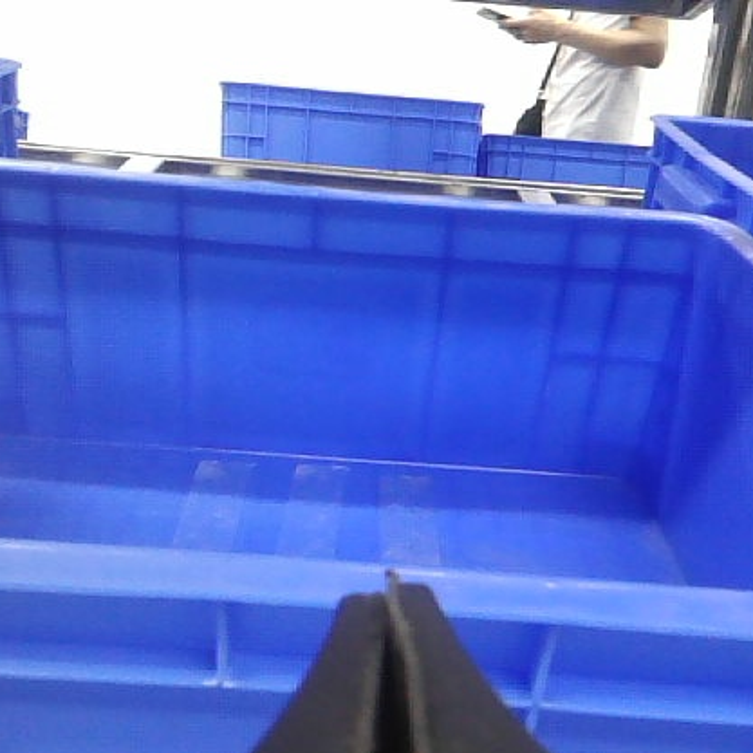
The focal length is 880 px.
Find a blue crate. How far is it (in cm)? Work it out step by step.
Location: (365, 130)
Opposite edges: (222, 118), (477, 139)
Span in pixels = sqrt((477 - 222)**2 + (139 - 118)**2) = 256 px
Physical span ~ 32.8 cm
Distance = focal length * physical span / span in pixels = 880 * 32.8 / 256 = 112.7 cm
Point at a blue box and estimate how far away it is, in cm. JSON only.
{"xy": [526, 158], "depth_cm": 129.2}
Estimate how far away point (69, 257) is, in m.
0.44
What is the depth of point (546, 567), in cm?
42.7
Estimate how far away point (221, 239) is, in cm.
43.6
